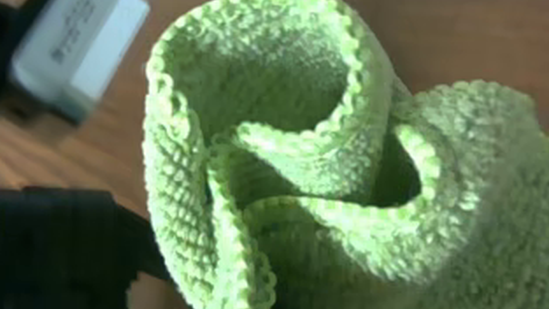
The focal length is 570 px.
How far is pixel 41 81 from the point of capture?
0.459 feet

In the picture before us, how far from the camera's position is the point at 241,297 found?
0.258ft

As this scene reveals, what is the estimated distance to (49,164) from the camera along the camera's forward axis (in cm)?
31.0

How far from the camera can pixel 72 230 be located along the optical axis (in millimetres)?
116

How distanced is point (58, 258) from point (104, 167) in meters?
0.177

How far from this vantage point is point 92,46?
0.485 ft

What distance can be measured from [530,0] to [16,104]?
171 millimetres

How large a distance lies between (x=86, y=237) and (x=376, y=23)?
15.7 cm

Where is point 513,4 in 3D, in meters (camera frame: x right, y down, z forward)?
(0.083, -0.053, 0.205)

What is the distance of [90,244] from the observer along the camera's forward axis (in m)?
0.119

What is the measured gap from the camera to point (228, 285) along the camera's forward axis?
3.24 inches

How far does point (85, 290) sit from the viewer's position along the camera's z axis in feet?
0.390

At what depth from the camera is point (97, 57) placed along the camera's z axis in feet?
0.486

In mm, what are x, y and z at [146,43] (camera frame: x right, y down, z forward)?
(-71, -62, 309)

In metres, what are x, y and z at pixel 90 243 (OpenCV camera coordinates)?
(-0.039, 0.019, 0.119)
